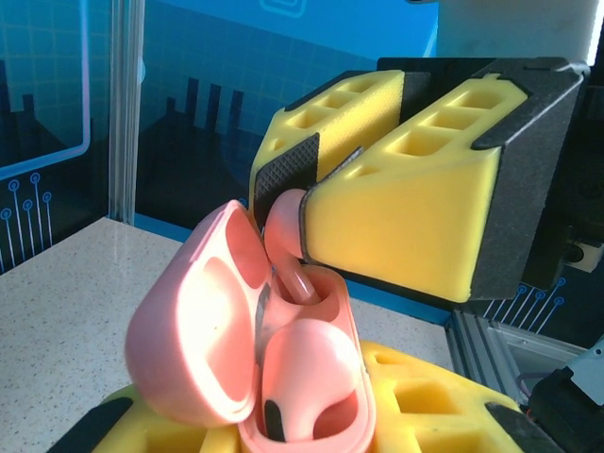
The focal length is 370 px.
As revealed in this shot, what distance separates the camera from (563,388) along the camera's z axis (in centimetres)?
40.1

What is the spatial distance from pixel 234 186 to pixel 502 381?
1.918ft

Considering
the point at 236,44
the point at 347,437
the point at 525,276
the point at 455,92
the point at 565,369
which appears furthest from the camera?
the point at 236,44

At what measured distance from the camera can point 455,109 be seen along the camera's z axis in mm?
86

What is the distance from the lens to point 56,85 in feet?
1.791

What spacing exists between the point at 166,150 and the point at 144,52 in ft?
0.584

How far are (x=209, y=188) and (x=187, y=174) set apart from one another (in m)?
0.052

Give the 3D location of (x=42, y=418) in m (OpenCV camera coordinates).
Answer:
(-0.270, 0.201, 0.379)

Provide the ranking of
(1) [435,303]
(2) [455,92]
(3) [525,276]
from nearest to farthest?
1. (2) [455,92]
2. (3) [525,276]
3. (1) [435,303]

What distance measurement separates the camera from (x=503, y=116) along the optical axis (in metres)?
0.077

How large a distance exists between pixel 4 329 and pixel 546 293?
875mm

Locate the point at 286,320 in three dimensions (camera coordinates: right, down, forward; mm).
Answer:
(-3, 20, 79)

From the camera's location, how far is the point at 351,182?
0.242 feet

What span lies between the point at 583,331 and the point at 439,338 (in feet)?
1.026

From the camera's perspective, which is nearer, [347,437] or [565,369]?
[347,437]

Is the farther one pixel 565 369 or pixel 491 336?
pixel 491 336

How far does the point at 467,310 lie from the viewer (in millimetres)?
742

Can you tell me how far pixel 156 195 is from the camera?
776mm

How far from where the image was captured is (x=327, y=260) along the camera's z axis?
0.263 ft

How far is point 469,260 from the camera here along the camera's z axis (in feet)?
0.252

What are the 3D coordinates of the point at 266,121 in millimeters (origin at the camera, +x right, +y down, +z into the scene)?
(-64, -190, 667)

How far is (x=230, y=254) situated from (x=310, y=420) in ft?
0.121

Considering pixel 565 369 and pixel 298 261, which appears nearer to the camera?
pixel 298 261
